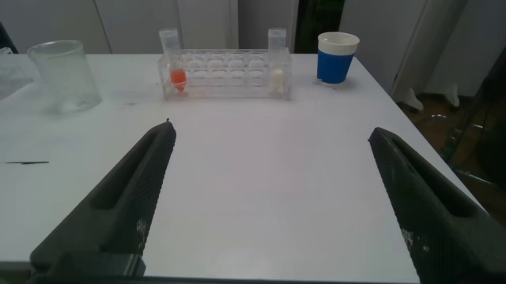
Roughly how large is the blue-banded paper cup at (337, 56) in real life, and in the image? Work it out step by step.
Real size ~ 10.2 cm
Edges: (337, 84), (338, 32)
Size in the image = sqrt((338 - 337)**2 + (84 - 32)**2) = 52 px
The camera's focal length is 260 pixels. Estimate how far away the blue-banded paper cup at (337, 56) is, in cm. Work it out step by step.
Distance from the camera = focal length * real size / size in the image = 260 * 10.2 / 52 = 51.0 cm
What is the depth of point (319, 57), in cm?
50.8
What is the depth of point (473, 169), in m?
1.313
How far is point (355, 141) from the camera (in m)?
0.391
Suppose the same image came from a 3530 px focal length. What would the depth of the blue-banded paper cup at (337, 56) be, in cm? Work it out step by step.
Distance from the camera = focal length * real size / size in the image = 3530 * 10.2 / 52 = 692.4 cm
